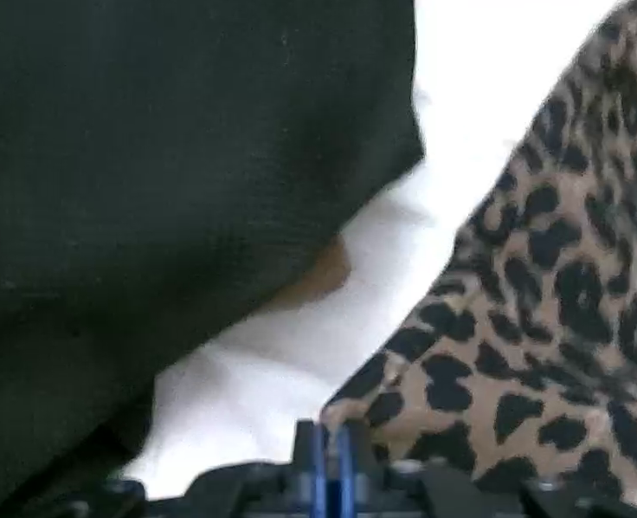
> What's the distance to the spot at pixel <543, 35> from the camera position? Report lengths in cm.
31.2
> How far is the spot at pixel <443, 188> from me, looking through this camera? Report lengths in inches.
9.6
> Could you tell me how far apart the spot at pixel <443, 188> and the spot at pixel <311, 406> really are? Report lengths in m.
0.101
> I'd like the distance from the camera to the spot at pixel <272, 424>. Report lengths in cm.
19.2
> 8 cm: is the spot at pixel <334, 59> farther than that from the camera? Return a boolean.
True
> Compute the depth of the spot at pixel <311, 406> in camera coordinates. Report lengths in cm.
19.8
